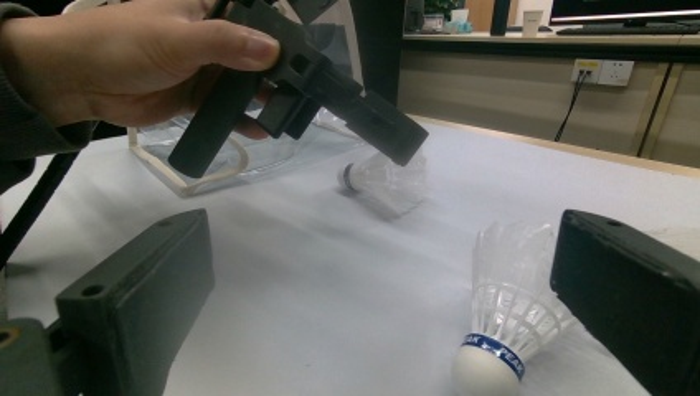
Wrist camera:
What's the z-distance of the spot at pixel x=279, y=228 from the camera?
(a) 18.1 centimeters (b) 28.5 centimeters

(b)

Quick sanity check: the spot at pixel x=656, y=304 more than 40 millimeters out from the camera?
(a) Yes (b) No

(a)

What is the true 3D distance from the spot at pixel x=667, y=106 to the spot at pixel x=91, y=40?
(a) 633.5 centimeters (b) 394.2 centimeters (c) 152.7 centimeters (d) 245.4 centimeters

(c)

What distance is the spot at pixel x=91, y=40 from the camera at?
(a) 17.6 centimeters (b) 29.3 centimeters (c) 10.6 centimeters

(a)

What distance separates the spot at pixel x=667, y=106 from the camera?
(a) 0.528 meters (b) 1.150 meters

(b)

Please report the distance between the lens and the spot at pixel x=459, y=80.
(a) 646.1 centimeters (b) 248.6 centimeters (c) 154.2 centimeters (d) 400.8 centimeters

(c)

